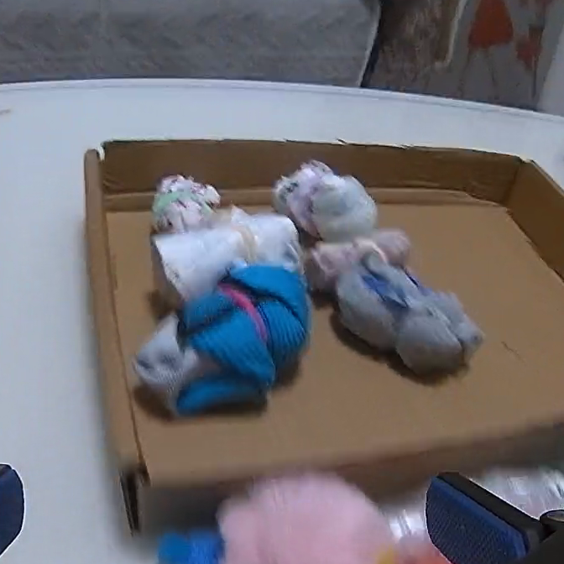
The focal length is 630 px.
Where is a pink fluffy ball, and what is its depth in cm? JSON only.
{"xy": [307, 535], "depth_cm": 20.0}
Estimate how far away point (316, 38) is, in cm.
120.2
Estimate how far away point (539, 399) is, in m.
0.319
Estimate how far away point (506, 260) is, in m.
0.411
